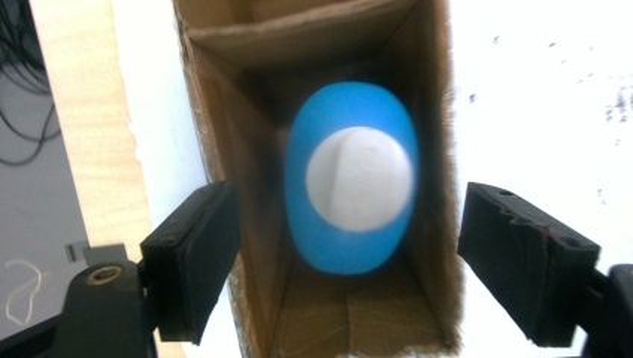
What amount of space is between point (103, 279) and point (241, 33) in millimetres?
97

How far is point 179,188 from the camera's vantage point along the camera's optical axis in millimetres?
314

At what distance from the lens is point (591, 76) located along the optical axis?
0.896 ft

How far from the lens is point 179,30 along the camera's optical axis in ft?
0.394

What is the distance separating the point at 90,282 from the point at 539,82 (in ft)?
1.096

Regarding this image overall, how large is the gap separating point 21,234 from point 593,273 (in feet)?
4.789

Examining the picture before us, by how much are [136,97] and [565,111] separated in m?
0.386

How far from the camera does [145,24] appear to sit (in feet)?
0.953

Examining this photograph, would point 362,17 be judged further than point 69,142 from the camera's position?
No

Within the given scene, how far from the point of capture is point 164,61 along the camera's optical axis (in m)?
0.294

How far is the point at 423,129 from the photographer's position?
147 mm

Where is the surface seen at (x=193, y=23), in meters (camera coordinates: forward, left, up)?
(0.129, 0.050, 0.063)

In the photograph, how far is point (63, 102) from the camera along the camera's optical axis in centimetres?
31.4

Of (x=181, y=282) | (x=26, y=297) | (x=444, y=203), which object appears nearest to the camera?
(x=181, y=282)

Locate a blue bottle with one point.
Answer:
(351, 179)

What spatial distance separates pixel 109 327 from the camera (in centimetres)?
5.2

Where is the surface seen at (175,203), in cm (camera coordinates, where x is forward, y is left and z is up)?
(31.7, 13.9, -2.4)

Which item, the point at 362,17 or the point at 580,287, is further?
the point at 362,17
